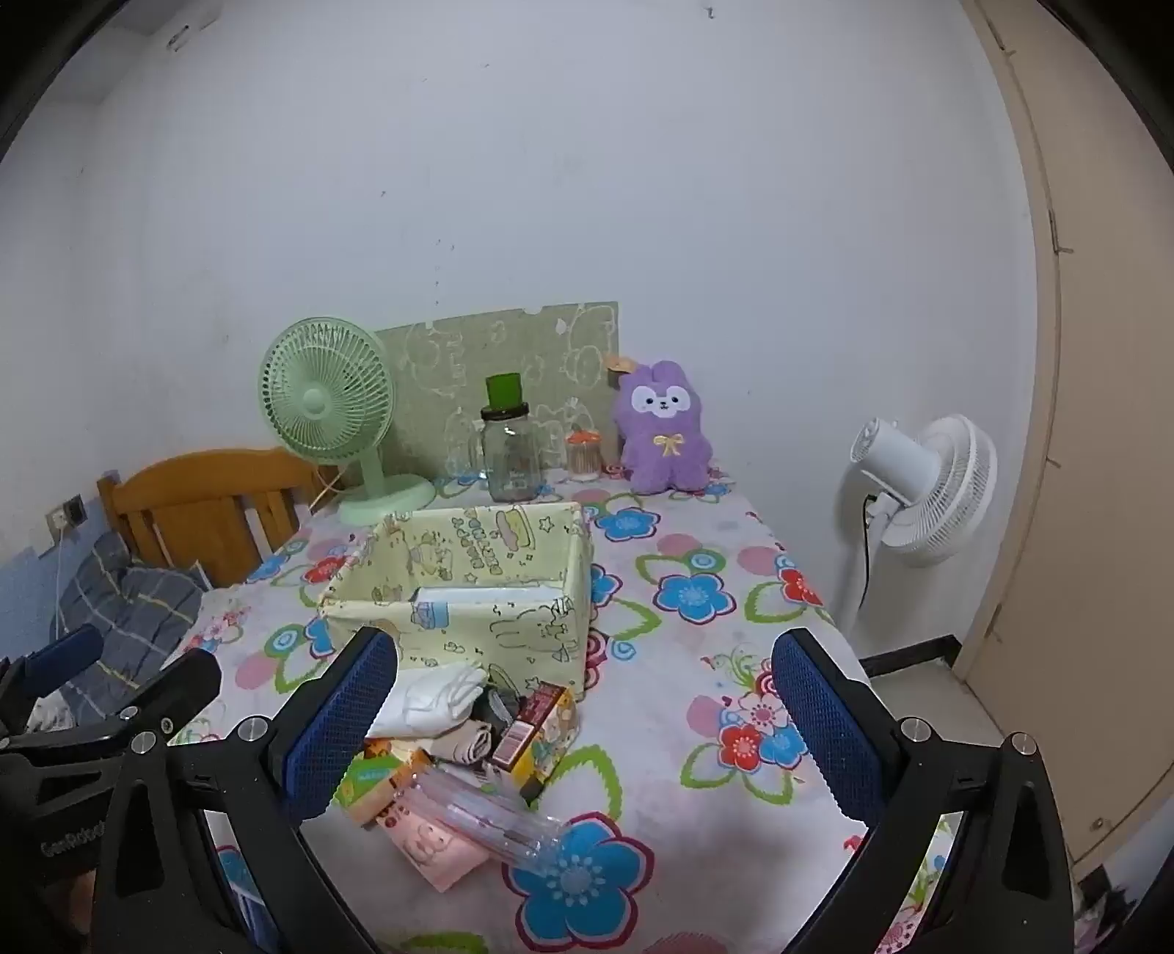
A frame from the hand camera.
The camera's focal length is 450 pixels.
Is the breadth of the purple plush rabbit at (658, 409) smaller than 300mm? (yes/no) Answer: Yes.
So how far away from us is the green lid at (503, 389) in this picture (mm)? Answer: 615mm.
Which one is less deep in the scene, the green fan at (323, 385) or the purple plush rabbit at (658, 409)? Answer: The green fan.
